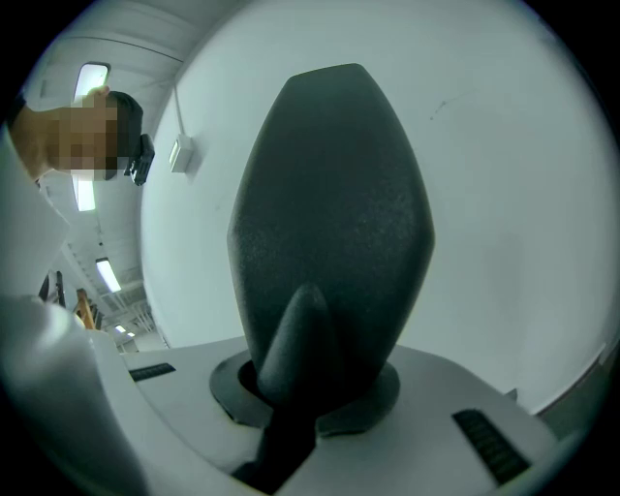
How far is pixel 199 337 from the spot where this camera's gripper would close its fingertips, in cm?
64.4

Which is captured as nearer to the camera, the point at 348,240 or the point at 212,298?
the point at 348,240

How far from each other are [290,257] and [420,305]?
0.630ft

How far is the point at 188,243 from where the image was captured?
35.2cm

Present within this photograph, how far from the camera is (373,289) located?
0.040 m

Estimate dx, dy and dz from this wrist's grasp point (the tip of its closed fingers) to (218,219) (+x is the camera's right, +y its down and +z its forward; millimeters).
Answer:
(-189, -117, 172)

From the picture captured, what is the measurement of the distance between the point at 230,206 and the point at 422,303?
13.82 inches

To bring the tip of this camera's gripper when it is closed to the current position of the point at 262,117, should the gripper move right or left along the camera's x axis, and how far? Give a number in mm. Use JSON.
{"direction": "left", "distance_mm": 80}

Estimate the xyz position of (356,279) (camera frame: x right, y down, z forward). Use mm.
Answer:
(13, 9, 41)

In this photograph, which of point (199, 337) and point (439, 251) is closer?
point (439, 251)

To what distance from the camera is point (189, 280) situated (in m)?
0.386

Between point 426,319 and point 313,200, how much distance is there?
211 mm

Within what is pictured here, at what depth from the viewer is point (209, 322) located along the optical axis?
1.222 feet

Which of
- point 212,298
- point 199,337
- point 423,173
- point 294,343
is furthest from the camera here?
point 199,337

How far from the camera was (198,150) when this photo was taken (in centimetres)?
28.9

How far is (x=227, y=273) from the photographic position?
11.38 inches

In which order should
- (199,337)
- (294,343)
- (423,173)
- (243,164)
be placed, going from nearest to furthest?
1. (294,343)
2. (423,173)
3. (243,164)
4. (199,337)

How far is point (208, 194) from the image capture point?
0.284m

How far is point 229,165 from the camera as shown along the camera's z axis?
0.814ft

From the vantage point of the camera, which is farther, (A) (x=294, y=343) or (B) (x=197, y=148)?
(B) (x=197, y=148)

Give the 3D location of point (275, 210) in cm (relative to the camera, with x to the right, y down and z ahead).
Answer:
(-1.1, -1.2, 4.5)

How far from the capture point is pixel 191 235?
33.9 centimetres

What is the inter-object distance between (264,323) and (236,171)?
0.949 feet

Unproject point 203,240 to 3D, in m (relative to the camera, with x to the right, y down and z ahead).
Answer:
(-0.262, -0.021, 0.312)

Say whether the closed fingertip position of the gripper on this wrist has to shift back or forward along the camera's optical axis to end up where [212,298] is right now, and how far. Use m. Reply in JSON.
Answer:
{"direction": "forward", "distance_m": 0.230}

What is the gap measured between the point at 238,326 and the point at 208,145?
17.64 inches

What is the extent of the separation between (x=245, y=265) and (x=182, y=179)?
51.6 cm
